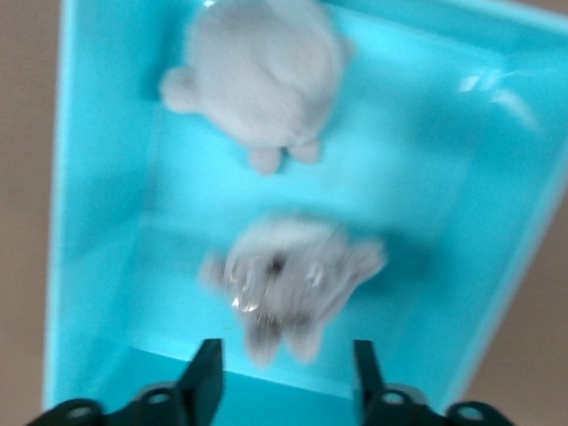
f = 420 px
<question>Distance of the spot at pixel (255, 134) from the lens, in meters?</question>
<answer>0.244 m</answer>
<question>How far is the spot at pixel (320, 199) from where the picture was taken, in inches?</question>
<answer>12.5 in</answer>
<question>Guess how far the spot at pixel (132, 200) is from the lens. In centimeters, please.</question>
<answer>31.2 cm</answer>
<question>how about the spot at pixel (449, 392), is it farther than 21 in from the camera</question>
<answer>no</answer>
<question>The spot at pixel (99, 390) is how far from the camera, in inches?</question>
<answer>13.1 in</answer>
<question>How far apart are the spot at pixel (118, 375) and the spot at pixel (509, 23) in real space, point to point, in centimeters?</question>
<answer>36.2 cm</answer>
